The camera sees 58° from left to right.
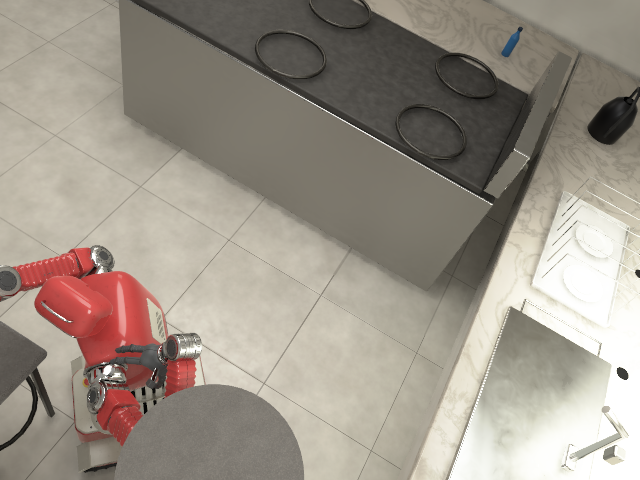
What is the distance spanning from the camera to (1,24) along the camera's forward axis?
3.763 meters

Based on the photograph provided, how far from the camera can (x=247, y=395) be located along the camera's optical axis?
141.6 cm

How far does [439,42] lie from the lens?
3.204 meters

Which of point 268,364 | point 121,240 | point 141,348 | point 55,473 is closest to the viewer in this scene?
point 141,348

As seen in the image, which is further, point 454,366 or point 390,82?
point 390,82

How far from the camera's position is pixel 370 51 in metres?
3.020

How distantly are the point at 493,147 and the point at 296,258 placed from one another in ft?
3.975

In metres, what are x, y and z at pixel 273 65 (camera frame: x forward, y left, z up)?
(2.770, 0.223, 0.838)

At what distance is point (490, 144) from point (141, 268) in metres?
1.872

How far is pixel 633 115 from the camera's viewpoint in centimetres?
288.7

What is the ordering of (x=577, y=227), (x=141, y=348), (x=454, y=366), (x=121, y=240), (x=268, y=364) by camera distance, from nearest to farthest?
(x=141, y=348)
(x=454, y=366)
(x=577, y=227)
(x=268, y=364)
(x=121, y=240)

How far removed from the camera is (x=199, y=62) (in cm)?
290.8

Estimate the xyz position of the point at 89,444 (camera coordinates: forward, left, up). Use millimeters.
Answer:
(2342, 936, -830)

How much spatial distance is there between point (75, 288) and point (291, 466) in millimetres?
793

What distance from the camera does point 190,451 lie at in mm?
1311

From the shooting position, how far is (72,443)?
2449 mm

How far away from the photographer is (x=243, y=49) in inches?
109.64

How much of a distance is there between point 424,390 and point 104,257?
1780 millimetres

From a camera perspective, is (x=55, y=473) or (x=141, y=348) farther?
(x=55, y=473)

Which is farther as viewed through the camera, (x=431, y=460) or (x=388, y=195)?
(x=388, y=195)

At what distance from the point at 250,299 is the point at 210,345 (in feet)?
1.098

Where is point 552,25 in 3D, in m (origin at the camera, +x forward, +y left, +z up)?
(3.501, -1.411, 1.301)

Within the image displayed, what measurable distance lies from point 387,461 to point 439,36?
227.5 centimetres
